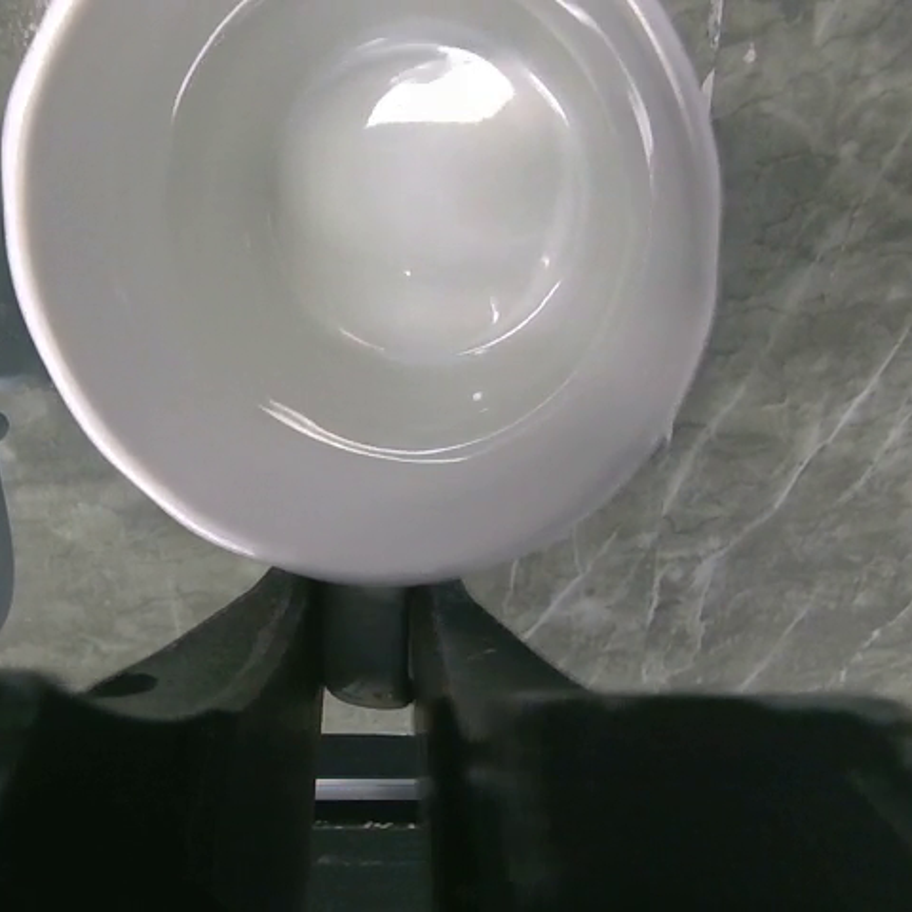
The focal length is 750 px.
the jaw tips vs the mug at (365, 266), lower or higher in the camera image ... lower
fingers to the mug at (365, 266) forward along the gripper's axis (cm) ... 2.4
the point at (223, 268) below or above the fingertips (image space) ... above
